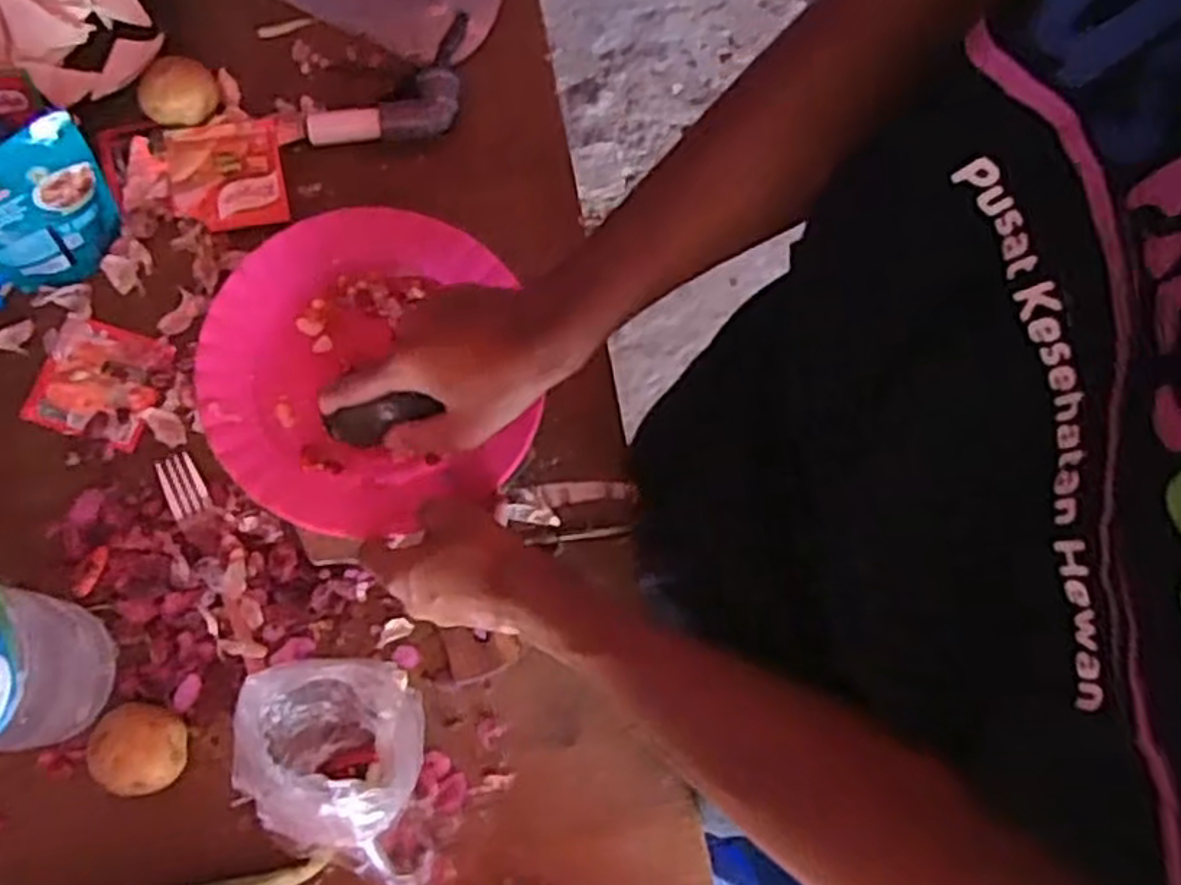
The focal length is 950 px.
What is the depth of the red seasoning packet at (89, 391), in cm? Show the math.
Edges: (42, 363), (163, 405)
Physical span ≈ 8.6 cm
Span in pixels = sqrt((163 - 42)^2 + (405 - 363)^2) = 128 px
Depth = focal length * physical span / span in pixels = 950 * 8.6 / 128 = 63.8 cm
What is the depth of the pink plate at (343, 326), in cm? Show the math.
Edges: (196, 409), (541, 409)
Physical span ≈ 22.6 cm
Span in pixels = 541 - 196 = 345 px
Depth = focal length * physical span / span in pixels = 950 * 22.6 / 345 = 62.2 cm
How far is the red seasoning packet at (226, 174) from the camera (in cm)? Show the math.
Edges: (165, 174), (284, 174)
Physical span ≈ 8.6 cm
Span in pixels = 284 - 165 = 119 px
Depth = focal length * physical span / span in pixels = 950 * 8.6 / 119 = 68.7 cm
